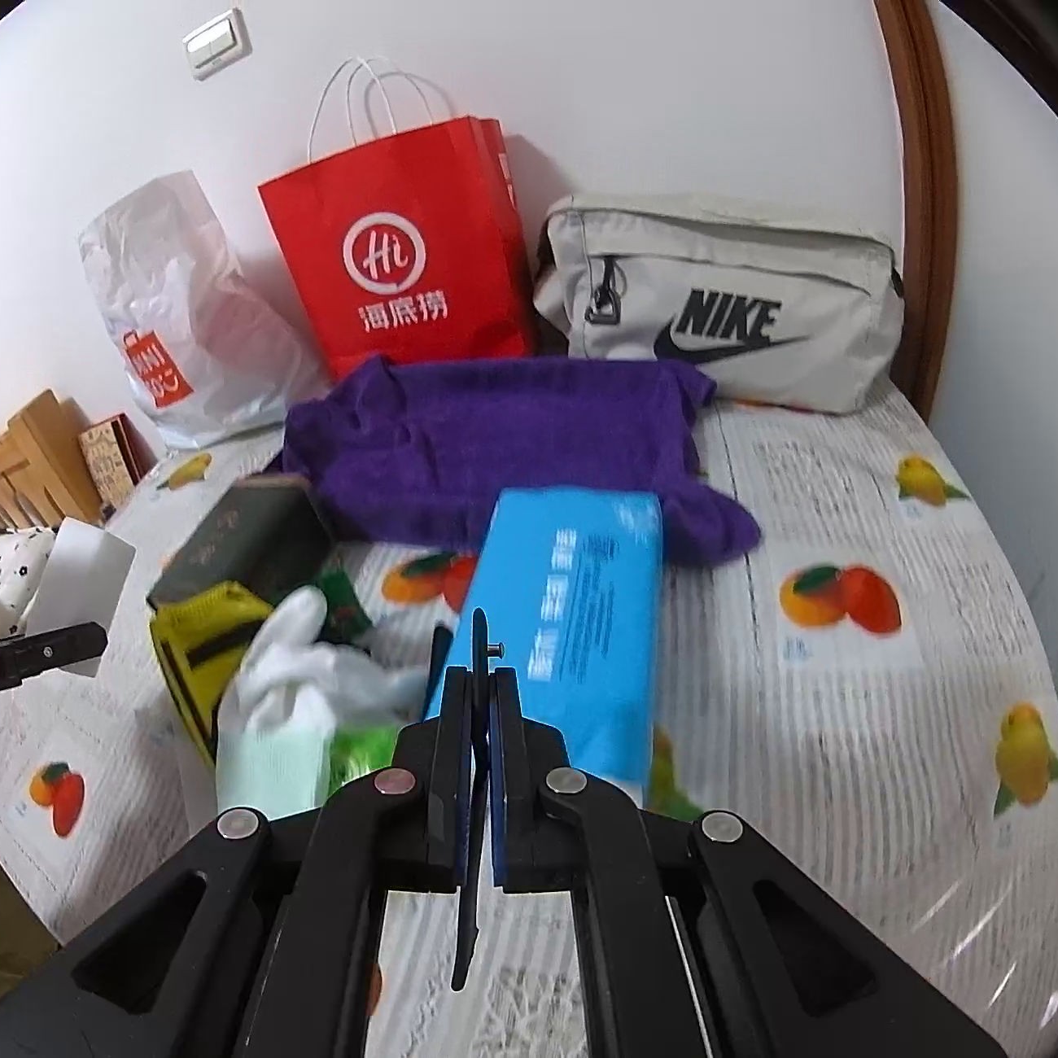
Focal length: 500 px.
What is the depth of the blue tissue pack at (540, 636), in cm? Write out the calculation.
Physical span ≈ 8.5 cm
Edges: (457, 631), (656, 644)
Span in pixels = sqrt((656 - 457)^2 + (644 - 631)^2) = 199 px
Distance = focal length * physical span / span in pixels = 500 * 8.5 / 199 = 21.4 cm
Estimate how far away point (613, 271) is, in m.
0.38
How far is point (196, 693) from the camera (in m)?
0.22
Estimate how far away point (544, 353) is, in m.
0.51
